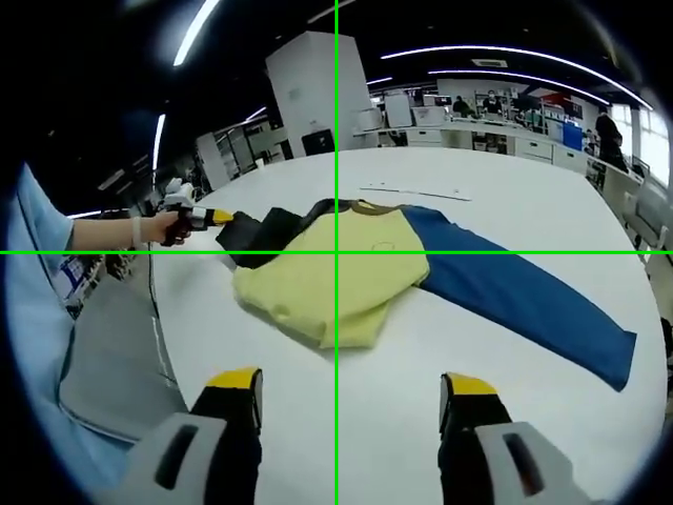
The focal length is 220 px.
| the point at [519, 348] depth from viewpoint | 0.15 m |
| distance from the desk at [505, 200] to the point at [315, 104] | 2.84 m |
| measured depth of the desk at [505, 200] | 0.37 m |
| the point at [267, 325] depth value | 0.25 m |
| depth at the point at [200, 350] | 0.23 m |
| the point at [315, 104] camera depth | 2.28 m |
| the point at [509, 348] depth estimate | 0.16 m |
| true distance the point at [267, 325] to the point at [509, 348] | 0.26 m |
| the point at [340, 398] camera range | 0.17 m |
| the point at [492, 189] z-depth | 0.41 m |
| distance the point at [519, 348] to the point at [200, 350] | 0.37 m |
